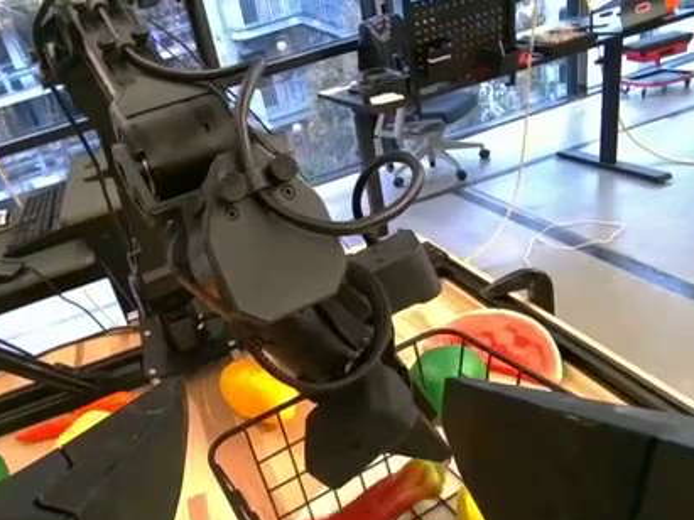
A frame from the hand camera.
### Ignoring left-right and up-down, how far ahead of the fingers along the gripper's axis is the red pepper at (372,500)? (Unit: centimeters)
25.6

